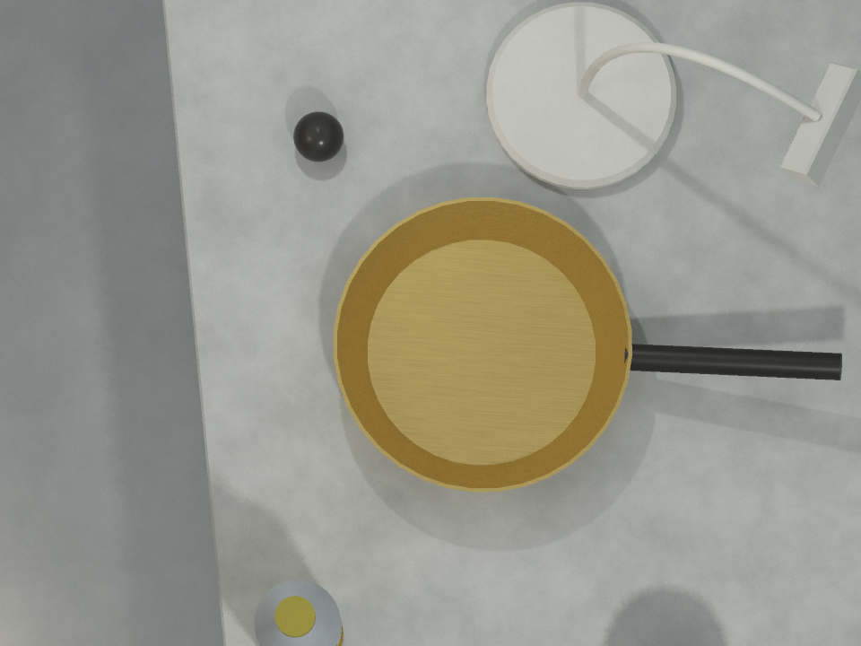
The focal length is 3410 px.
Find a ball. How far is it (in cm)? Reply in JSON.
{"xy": [318, 136], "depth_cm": 276.4}
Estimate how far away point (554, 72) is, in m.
2.798
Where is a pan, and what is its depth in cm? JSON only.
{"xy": [501, 345], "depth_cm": 277.3}
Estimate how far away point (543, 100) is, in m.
2.794
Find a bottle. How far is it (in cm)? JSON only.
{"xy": [298, 616], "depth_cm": 253.4}
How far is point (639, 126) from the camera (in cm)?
279.1
